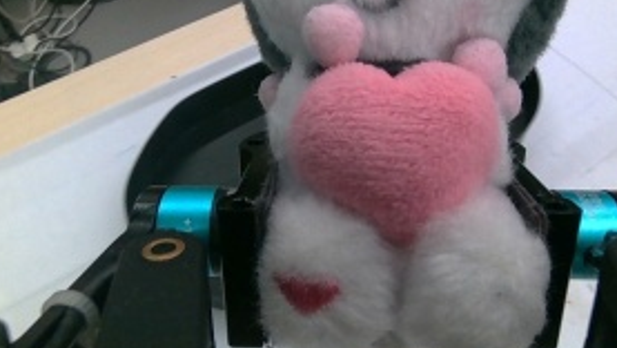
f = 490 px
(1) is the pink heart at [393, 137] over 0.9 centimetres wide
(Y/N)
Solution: Y.
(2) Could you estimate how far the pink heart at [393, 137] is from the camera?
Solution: 0.052 metres or so.
